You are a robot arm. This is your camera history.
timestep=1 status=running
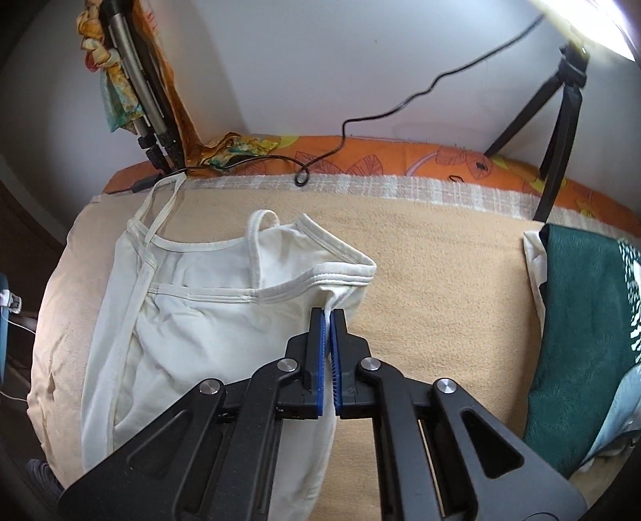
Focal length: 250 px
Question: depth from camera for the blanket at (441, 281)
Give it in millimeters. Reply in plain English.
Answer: The blanket at (441, 281) is at a depth of 167mm.

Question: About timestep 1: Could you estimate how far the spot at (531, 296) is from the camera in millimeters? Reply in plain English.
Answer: Relative to the camera, the spot at (531, 296) sits at a depth of 143mm.

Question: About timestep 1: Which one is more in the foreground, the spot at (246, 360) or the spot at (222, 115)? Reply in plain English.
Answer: Between the spot at (246, 360) and the spot at (222, 115), the lens is nearest to the spot at (246, 360).

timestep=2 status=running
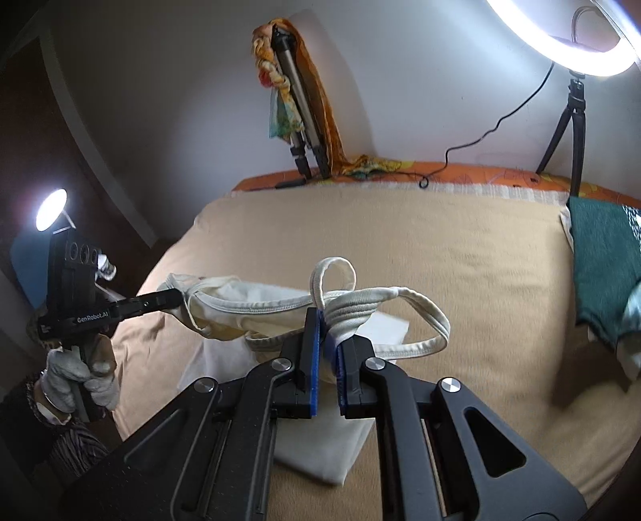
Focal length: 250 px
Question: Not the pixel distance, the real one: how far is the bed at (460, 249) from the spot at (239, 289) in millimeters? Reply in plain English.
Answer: The distance separating the bed at (460, 249) and the spot at (239, 289) is roughly 242mm.

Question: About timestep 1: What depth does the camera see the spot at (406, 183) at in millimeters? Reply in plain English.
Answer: The z-distance from the camera to the spot at (406, 183) is 222mm.

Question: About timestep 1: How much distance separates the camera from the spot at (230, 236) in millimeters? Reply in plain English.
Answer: In camera coordinates, the spot at (230, 236) has a depth of 217mm.

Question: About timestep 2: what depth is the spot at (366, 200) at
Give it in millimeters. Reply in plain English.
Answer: The camera sees the spot at (366, 200) at a depth of 374mm.

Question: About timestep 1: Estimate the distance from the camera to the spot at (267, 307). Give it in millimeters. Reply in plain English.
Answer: Looking through the camera, the spot at (267, 307) is about 169mm away.

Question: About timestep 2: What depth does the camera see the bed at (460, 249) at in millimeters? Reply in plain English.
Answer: The bed at (460, 249) has a depth from the camera of 254mm.

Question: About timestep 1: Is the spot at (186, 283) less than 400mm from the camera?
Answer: yes

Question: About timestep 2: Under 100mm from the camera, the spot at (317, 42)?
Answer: no

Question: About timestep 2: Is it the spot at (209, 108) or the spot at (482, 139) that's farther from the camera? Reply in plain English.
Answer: Looking at the spot at (209, 108) and the spot at (482, 139), the one further back is the spot at (209, 108).

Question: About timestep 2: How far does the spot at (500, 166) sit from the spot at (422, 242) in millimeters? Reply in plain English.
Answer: Going straight from the spot at (422, 242) to the spot at (500, 166) covers 258mm.

